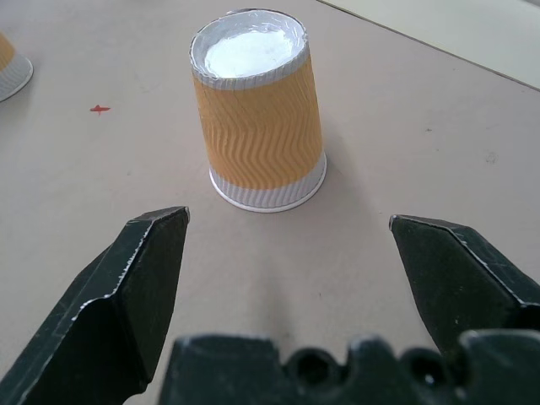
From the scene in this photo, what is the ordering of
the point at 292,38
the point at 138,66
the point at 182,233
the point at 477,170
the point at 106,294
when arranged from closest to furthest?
the point at 106,294 < the point at 182,233 < the point at 292,38 < the point at 477,170 < the point at 138,66

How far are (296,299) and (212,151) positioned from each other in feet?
0.298

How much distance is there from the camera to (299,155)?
0.574 ft

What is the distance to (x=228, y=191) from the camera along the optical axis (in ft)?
0.660

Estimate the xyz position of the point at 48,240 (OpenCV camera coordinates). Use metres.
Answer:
(-0.135, 0.024, 0.205)

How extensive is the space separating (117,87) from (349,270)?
0.248 m

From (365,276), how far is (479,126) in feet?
0.469

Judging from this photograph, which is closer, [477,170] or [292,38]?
[292,38]

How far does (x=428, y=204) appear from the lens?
0.638ft

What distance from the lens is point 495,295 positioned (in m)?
0.062

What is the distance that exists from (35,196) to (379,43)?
0.301 m

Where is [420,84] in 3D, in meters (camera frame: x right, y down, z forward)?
(0.121, -0.091, 0.258)

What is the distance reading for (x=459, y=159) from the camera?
213 millimetres

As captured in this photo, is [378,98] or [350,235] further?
[378,98]

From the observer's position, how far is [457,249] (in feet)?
0.234

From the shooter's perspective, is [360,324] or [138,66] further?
[138,66]

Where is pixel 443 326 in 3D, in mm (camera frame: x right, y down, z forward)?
(42, 30, 77)

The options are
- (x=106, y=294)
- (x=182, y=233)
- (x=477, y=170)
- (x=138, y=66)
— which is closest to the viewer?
(x=106, y=294)

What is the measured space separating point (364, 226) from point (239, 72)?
0.108 metres

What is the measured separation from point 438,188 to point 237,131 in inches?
5.01

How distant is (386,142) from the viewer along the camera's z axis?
0.225 m

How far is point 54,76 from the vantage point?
1.017ft

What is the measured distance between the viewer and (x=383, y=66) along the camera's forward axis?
0.275 m
